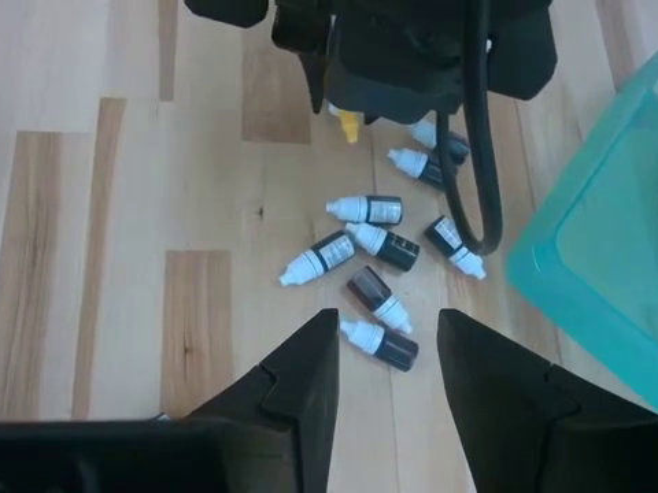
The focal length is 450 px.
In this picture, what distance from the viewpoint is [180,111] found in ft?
0.960

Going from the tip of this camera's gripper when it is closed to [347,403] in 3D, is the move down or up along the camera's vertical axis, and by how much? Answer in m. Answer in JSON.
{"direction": "down", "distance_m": 0.074}

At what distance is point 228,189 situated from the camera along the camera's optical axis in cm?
28.5

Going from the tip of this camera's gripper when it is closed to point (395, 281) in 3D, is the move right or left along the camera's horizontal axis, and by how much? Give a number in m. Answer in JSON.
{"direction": "right", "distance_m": 0.029}

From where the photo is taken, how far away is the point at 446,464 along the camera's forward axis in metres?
0.264

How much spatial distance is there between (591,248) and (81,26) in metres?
0.386

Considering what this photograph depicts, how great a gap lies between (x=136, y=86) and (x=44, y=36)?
0.065 metres

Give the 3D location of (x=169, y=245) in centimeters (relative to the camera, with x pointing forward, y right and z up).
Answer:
(26.9, -9.5, 0.0)

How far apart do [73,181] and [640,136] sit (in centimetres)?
42.4

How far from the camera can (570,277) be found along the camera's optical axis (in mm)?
242

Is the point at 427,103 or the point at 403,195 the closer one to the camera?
the point at 427,103

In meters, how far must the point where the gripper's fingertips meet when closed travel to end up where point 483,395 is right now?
0.034

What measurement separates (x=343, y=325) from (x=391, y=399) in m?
0.055

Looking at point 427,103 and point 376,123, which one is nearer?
point 427,103

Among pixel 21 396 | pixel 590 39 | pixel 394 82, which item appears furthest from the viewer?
pixel 590 39

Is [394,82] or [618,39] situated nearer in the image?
[394,82]

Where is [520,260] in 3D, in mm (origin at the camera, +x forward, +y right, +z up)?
(283, 124, -9)

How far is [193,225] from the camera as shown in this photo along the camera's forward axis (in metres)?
0.275

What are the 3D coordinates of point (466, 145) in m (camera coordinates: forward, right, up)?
(0.304, 0.096, 0.070)

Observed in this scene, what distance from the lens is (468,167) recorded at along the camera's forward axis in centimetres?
32.1

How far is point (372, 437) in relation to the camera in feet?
0.856

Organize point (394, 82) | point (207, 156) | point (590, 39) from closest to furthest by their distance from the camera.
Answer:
point (394, 82)
point (207, 156)
point (590, 39)

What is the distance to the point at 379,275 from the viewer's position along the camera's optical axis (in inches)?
11.30

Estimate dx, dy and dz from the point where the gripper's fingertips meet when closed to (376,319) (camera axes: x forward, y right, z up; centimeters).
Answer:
(17.0, 1.5, -2.7)

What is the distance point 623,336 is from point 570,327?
4.1cm

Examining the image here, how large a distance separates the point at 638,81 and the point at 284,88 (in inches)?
10.39

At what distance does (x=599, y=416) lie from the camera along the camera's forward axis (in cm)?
5.6
